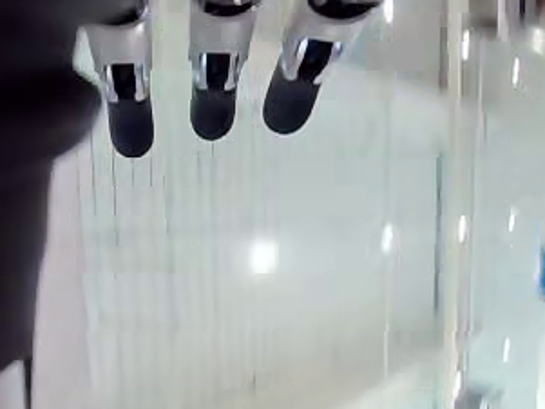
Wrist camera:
Tell me the distance from the camera to the spot at [111, 332]. Answer: 631 mm
How far off is the spot at [29, 0] from whoever took this picture? Answer: 51 mm
Find how much deeper the spot at [142, 6] is than the spot at [62, 95] in this image. Answer: 68 mm
Out of the spot at [91, 366] and the spot at [2, 308], which is closer in? Answer: the spot at [2, 308]
Depth of the spot at [35, 219] from the viewer? Answer: 65 mm
What's the spatial distance between the spot at [29, 0] and the spot at [35, 219]? Answer: 26 mm
What's the straight distance from the spot at [62, 95] over to the spot at [111, 332]? Answer: 619 mm
